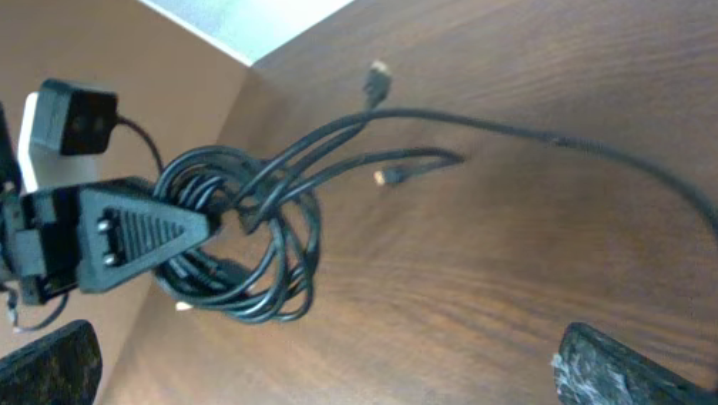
Comparing how far the spot at pixel column 375, row 317 and the spot at pixel column 287, row 364 are from the camera, the nearer is the spot at pixel column 375, row 317.
The distance from the spot at pixel column 338, row 245 to the spot at pixel column 54, row 370 is 0.37 m.
Measured in 3D, the distance from the spot at pixel column 483, row 57 to the spot at pixel column 562, row 170 is 0.15 m.
The range from the camera to the spot at pixel column 658, row 328 is 0.22 m.
Along the depth axis, the spot at pixel column 483, row 57 lies beyond the spot at pixel column 54, row 370 by 0.32 m.
